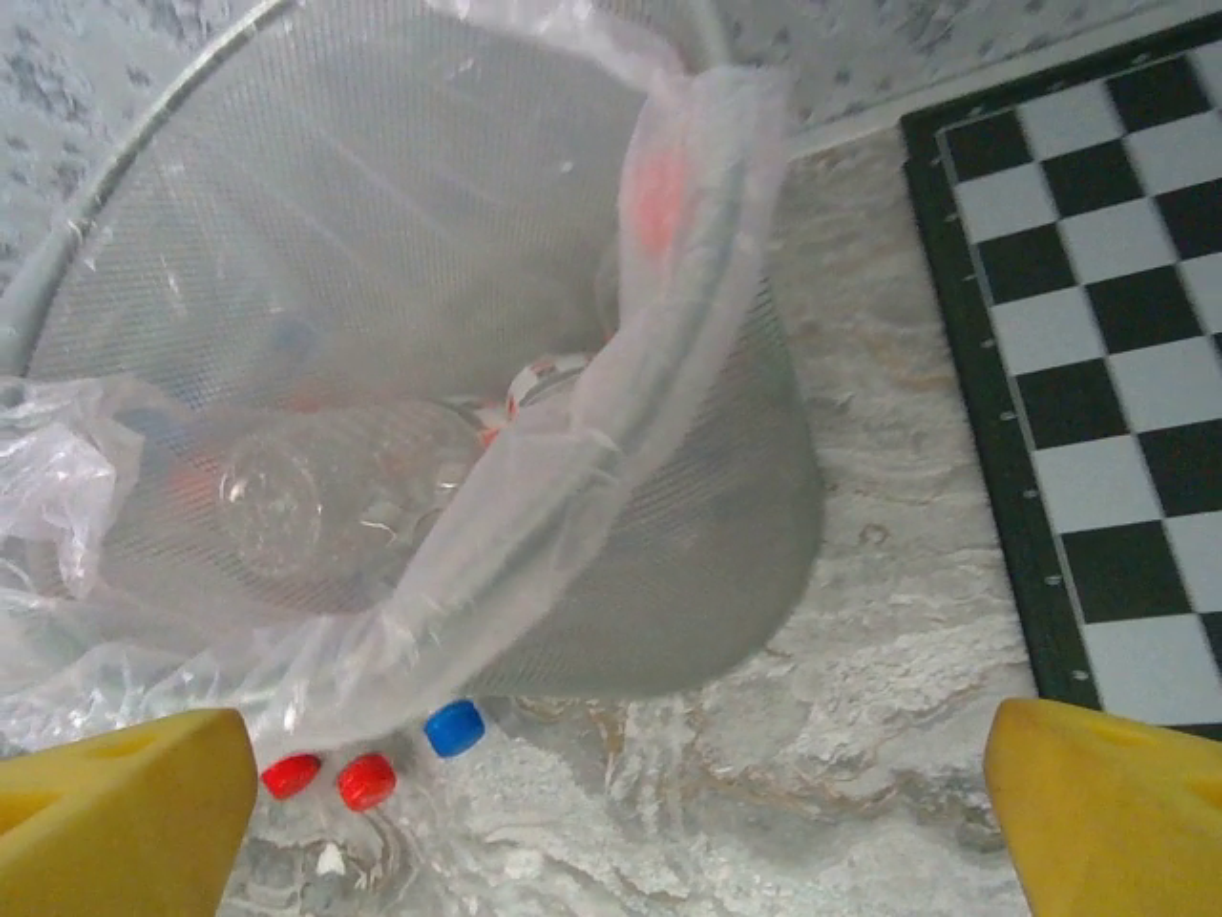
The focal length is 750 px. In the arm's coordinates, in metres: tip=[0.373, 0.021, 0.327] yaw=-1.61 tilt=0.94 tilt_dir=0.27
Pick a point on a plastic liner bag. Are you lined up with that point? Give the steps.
Plastic liner bag: at (96, 660)
Going straight down, the gripper lands at: (874, 787)
Offset right in the image ≈ -0.145 m
Offset up in the image ≈ 0.026 m
Image right, in the arm's axes = (cos(yaw), sin(yaw)) = (cos(-1.61), sin(-1.61)) = (-0.039, -0.999)
Image up, in the arm's axes = (-sin(yaw), cos(yaw)) = (0.999, -0.039)
Move = offset right × image right + offset up × image up = -0.145 × (-0.039, -0.999) + 0.026 × (0.999, -0.039) = (0.032, 0.144) m
Target = tip + move = (0.373, 0.021) + (0.032, 0.144) = (0.405, 0.165) m
Distance to move = √(0.032² + 0.144²) = 0.148 m
Lined up (within 0.02 m)? 0.148 ≥ 0.02, so no
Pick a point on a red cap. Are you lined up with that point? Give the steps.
Red cap: at (367, 782)
Going straight down, the gripper lands at: (874, 787)
Offset right in the image ≈ -0.267 m
Offset up in the image ≈ 0.009 m
Image right, in the arm's axes = (cos(yaw), sin(yaw)) = (cos(-1.61), sin(-1.61)) = (-0.039, -0.999)
Image up, in the arm's axes = (-sin(yaw), cos(yaw)) = (0.999, -0.039)
Move = offset right × image right + offset up × image up = -0.267 × (-0.039, -0.999) + 0.009 × (0.999, -0.039) = (0.019, 0.266) m
Target = tip + move = (0.373, 0.021) + (0.019, 0.266) = (0.392, 0.287) m
Distance to move = √(0.019² + 0.266²) = 0.267 m
Lined up (within 0.02 m)? 0.267 ≥ 0.02, so no
